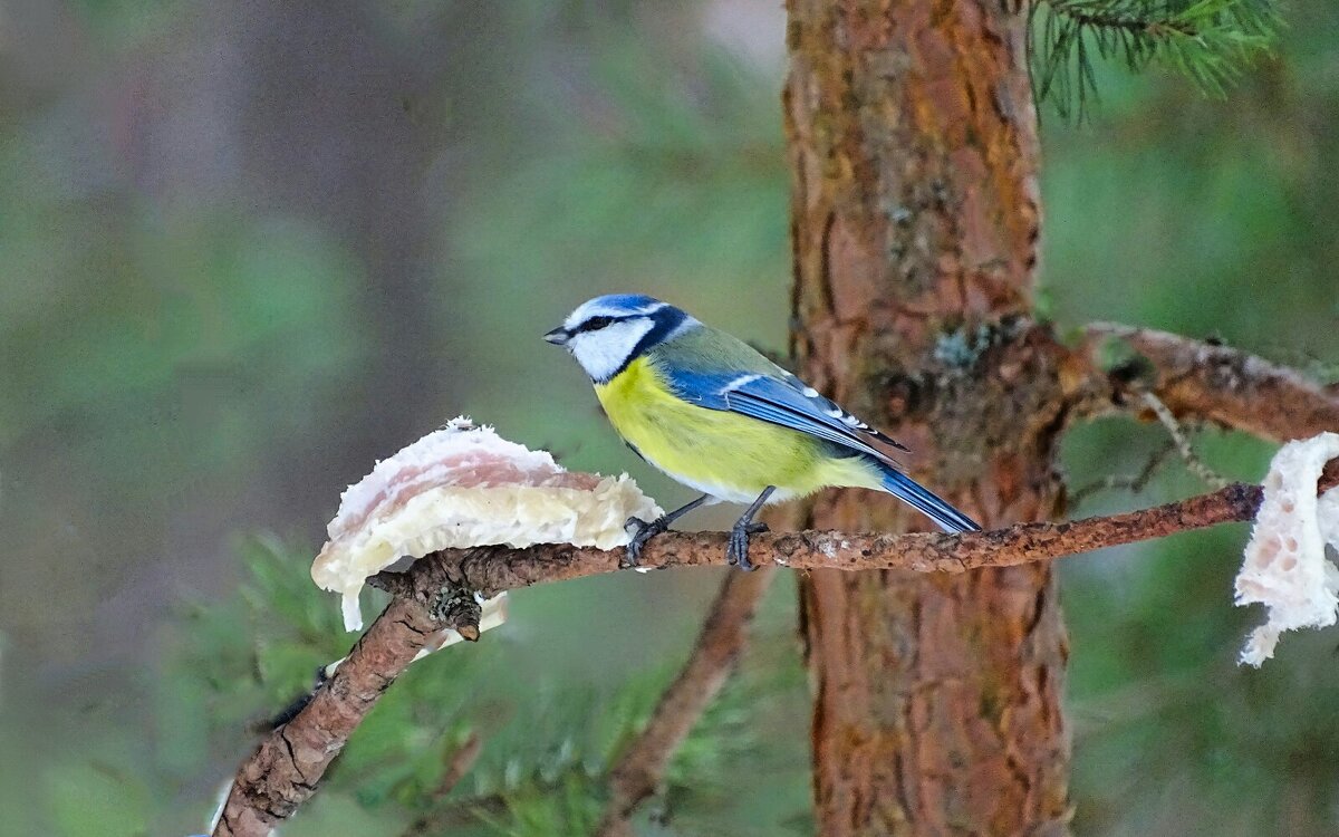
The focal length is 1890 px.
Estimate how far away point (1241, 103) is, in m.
0.532
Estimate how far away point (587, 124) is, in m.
0.605
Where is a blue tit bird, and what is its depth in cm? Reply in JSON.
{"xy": [724, 420], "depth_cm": 44.3}
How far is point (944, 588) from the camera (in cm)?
46.9
